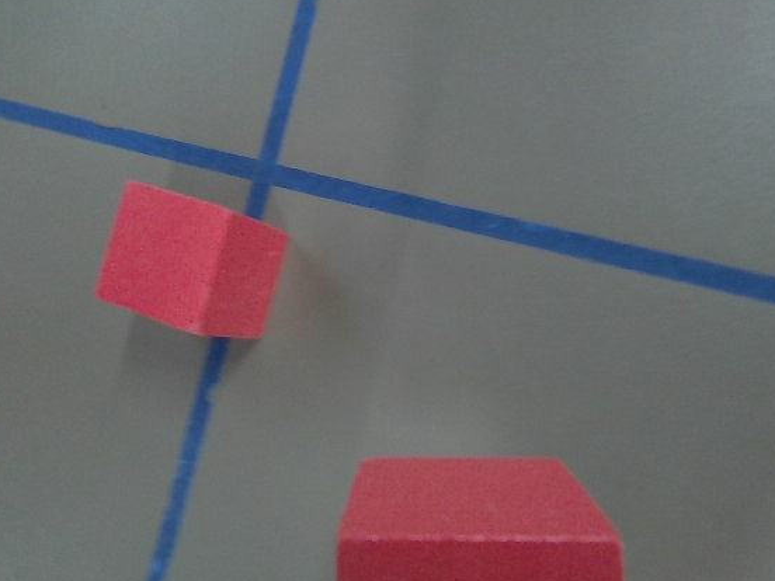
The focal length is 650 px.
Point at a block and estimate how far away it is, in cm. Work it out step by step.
Position in the image: (455, 543)
Endpoints: (339, 545), (621, 545)
Size in pixels = 621 - 339 = 282 px
Real size ≈ 4.6 cm
Distance = focal length · real size / size in pixels = 650 · 4.6 / 282 = 10.6 cm
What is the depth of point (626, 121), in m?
0.26
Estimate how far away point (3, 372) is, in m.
0.33
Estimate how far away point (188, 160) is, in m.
0.31
